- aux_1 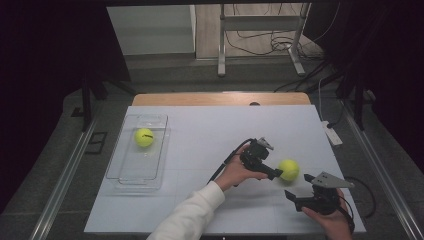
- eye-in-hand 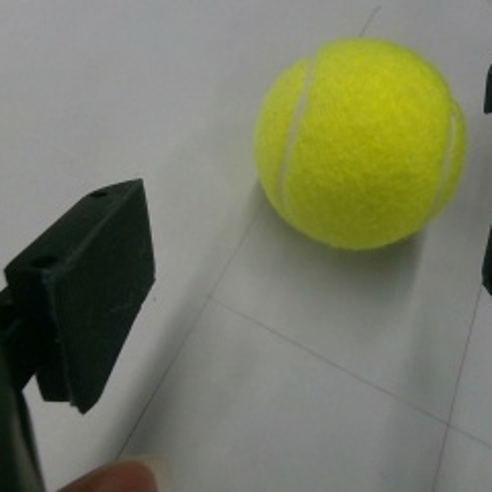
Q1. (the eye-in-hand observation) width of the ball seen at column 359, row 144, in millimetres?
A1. 63 millimeters.

